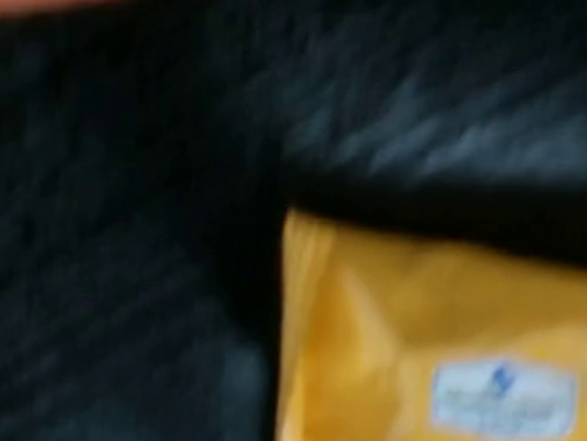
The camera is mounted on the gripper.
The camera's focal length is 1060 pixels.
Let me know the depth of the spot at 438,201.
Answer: 131 millimeters
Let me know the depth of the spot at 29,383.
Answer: 141 millimeters
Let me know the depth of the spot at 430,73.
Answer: 126 millimeters
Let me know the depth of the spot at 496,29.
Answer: 125 millimeters
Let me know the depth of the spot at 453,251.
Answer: 127 millimeters
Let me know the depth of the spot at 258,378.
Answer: 141 millimeters
